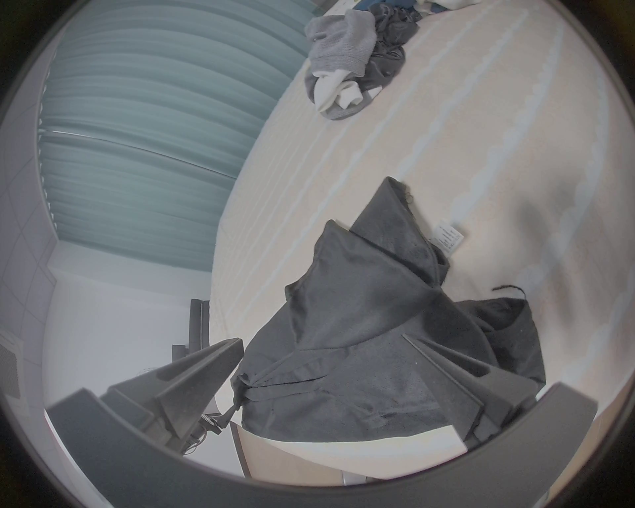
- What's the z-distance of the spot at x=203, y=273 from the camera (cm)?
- about 234.3 cm
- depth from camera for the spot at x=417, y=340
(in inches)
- about 3.0 in
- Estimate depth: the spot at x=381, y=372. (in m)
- about 0.124 m
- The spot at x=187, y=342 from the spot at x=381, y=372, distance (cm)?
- about 255.7 cm
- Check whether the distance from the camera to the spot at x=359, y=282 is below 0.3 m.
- yes
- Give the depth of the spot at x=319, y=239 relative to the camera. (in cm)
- about 23.4 cm
